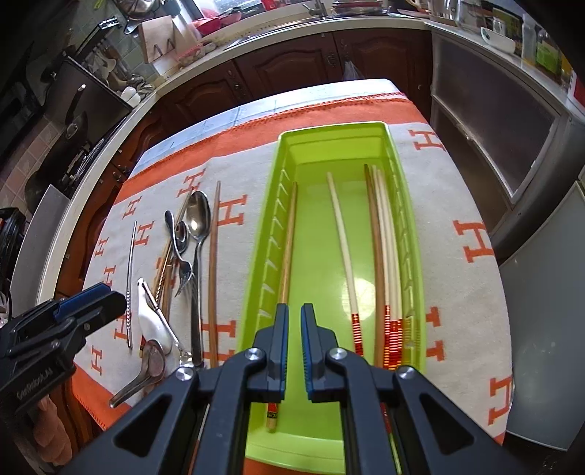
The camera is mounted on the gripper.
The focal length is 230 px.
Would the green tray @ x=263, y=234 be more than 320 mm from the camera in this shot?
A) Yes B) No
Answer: B
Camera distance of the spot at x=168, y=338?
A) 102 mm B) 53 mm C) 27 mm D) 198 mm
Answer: D
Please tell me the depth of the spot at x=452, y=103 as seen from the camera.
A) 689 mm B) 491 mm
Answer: B
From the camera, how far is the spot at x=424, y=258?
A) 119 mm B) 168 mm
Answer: B
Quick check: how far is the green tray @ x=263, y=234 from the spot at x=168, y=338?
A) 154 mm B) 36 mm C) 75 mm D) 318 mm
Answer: A
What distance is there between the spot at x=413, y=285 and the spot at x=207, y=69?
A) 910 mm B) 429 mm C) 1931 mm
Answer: A
